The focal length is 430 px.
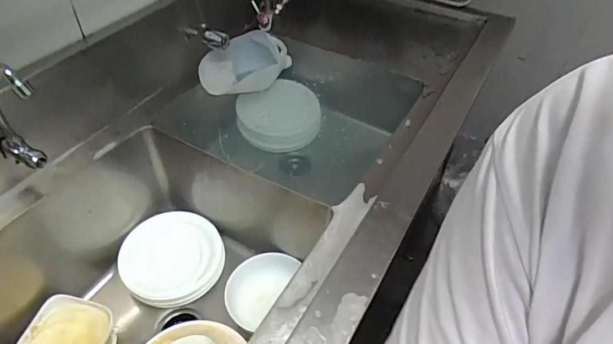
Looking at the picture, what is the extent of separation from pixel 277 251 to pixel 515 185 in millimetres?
824

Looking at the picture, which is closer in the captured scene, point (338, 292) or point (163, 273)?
point (338, 292)

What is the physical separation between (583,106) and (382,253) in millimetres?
522

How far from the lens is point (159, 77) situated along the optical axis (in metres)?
1.187

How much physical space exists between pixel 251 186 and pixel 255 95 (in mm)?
354

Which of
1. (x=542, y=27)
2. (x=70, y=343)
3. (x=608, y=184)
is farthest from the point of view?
(x=542, y=27)

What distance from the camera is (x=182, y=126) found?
40.26 inches

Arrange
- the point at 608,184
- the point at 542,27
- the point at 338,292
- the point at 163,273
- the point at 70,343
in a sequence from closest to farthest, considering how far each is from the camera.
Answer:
1. the point at 608,184
2. the point at 338,292
3. the point at 70,343
4. the point at 163,273
5. the point at 542,27

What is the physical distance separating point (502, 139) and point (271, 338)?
0.480m

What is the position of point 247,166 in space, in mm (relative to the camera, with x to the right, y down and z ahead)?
(-160, -14, 1160)

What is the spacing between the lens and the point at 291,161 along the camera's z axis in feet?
3.785

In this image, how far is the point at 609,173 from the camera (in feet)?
0.618

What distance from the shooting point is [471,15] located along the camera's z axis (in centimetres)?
134.9

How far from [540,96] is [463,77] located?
923 millimetres

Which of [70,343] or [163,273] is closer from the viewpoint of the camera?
[70,343]

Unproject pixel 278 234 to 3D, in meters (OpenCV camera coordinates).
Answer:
(-0.065, 0.143, 0.975)

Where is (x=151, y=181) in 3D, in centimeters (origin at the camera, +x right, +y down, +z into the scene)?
(-40.8, 2.4, 112.2)

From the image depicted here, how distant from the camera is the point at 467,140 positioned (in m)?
1.599

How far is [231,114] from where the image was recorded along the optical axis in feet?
3.677

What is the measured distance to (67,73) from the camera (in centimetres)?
80.3

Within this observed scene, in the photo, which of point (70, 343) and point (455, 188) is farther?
point (455, 188)

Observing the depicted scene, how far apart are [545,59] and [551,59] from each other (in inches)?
1.52

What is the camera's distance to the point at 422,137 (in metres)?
0.921
